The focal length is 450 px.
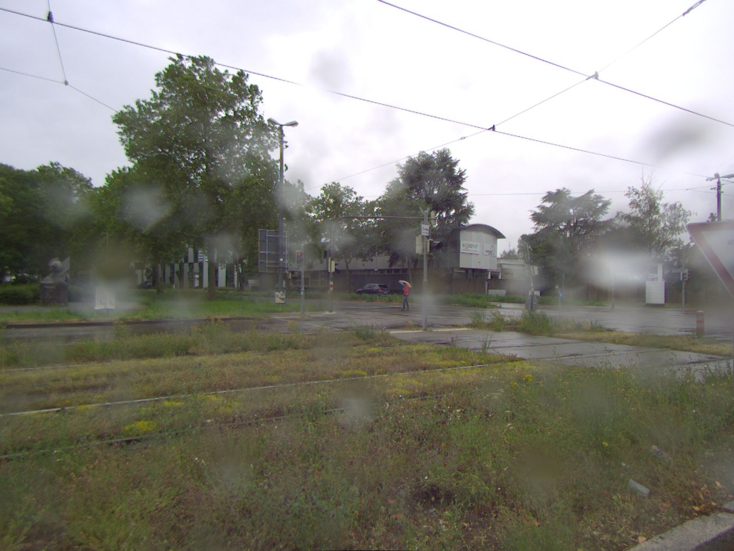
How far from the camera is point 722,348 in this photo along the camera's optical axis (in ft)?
33.4

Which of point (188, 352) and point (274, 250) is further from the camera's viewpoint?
point (274, 250)

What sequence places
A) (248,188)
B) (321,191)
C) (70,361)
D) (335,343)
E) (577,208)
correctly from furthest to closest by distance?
(577,208), (321,191), (248,188), (335,343), (70,361)

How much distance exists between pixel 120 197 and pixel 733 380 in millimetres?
36635

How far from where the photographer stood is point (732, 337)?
12.3m

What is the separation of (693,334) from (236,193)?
26.9 m

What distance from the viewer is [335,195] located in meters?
57.7

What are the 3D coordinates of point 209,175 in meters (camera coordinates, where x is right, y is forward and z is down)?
(-11.23, 32.31, -6.85)

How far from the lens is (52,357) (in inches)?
323

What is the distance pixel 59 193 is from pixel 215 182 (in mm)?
42335

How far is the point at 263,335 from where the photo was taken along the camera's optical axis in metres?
10.7

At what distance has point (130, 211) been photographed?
32.6 meters

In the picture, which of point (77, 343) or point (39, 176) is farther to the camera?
point (39, 176)

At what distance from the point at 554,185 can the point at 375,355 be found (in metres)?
76.6

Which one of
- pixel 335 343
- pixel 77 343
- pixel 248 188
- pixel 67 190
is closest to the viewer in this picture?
pixel 77 343

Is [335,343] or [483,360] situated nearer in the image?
[483,360]

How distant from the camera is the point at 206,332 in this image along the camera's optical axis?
10131 mm

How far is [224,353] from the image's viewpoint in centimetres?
883

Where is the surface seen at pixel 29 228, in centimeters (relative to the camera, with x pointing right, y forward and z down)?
(-3568, 4800, -471)

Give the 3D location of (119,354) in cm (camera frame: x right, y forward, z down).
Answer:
(-476, 871, 147)

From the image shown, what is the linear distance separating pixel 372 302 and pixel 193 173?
62.2ft

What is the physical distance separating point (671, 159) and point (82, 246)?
181 feet

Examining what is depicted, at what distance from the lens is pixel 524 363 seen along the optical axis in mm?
7933
